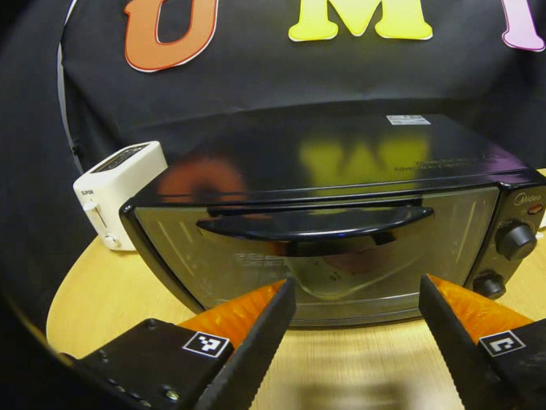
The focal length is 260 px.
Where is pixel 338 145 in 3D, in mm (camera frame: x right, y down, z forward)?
(52, -56, 201)

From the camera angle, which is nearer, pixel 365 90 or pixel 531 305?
pixel 531 305

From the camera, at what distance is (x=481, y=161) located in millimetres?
131

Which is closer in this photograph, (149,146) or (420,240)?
(420,240)

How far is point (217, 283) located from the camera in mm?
209

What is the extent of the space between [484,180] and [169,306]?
0.375 m

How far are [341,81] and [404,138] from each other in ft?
1.127

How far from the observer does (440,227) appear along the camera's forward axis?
13.3 cm

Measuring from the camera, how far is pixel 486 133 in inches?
17.23

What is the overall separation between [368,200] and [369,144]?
0.284 ft

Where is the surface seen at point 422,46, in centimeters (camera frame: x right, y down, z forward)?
(28.9, -38.6, 37.7)

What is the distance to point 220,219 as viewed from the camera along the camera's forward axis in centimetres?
15.3

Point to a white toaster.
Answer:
(117, 190)

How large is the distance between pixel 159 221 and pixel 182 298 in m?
0.108

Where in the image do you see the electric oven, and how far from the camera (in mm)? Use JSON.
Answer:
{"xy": [330, 235], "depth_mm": 122}

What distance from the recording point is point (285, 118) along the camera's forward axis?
1.677 ft

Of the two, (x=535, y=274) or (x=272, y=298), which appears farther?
(x=535, y=274)

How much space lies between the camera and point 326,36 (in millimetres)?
413

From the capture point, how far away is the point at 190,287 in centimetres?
22.0
